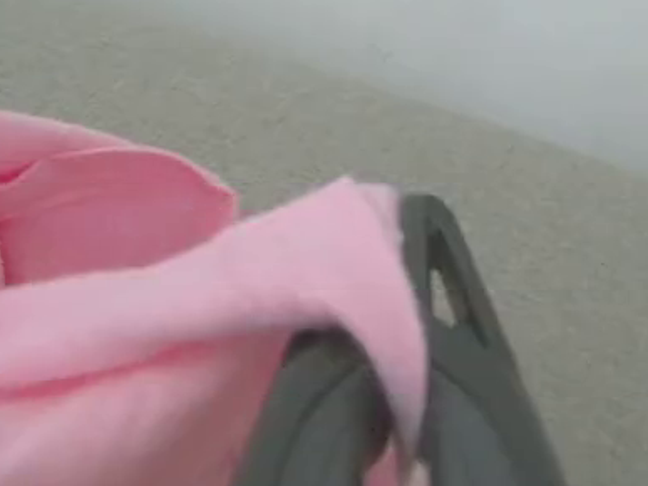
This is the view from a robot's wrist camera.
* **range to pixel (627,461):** 10 inches
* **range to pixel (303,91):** 15 inches
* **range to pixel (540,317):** 12 inches
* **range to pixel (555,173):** 14 inches
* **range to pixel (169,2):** 22 inches
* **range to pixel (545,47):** 18 inches
